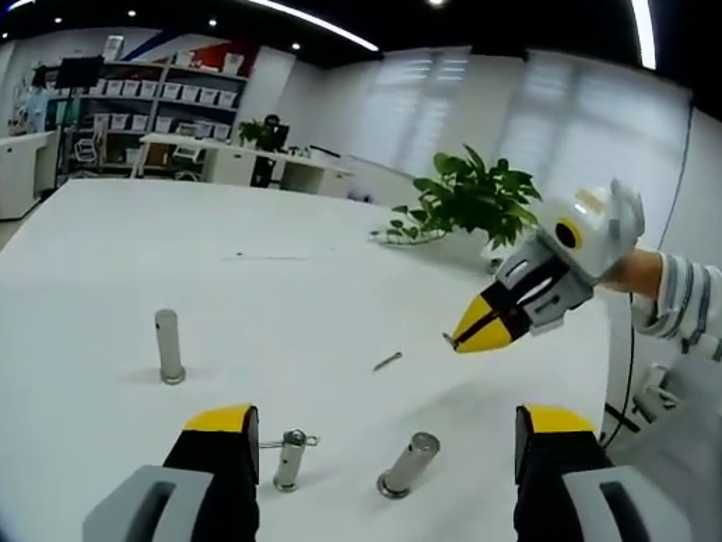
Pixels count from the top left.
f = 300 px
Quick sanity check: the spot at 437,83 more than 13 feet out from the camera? no
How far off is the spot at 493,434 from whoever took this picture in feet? 0.9
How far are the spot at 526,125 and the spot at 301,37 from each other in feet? 13.3
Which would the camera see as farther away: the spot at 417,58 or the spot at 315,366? spot at 417,58
